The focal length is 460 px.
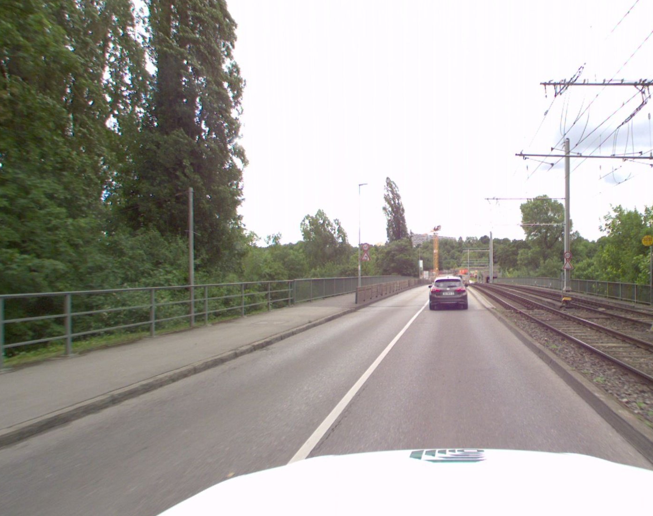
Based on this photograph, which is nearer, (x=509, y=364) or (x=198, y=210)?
(x=509, y=364)

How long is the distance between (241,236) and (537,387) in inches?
749

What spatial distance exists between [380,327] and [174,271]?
272 inches

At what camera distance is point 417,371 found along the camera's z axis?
722 cm

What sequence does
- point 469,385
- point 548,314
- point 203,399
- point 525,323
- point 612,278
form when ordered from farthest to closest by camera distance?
1. point 612,278
2. point 548,314
3. point 525,323
4. point 203,399
5. point 469,385

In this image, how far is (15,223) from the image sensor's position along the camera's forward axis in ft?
43.4

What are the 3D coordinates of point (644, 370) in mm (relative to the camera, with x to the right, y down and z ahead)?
(5407, 1903, 6715)

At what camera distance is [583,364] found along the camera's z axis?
691 centimetres

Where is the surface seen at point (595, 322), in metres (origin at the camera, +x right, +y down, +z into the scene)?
(8.81, 2.08, 13.37)

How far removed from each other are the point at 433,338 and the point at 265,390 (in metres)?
5.35

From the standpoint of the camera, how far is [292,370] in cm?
809

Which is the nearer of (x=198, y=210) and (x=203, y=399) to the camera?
(x=203, y=399)

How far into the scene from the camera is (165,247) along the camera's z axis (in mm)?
17656

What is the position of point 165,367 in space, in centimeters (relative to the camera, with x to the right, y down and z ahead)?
(-255, 182, 852)

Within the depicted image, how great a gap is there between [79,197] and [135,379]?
7.90 metres

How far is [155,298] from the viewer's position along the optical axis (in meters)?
14.9

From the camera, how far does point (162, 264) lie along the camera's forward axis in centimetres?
1637

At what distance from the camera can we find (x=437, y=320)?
15.0 meters

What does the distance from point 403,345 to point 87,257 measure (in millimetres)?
8622

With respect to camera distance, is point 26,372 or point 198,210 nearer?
point 26,372

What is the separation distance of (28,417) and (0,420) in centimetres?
23

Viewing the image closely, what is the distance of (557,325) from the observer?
43.0ft

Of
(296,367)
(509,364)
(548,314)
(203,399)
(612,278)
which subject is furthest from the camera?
(612,278)
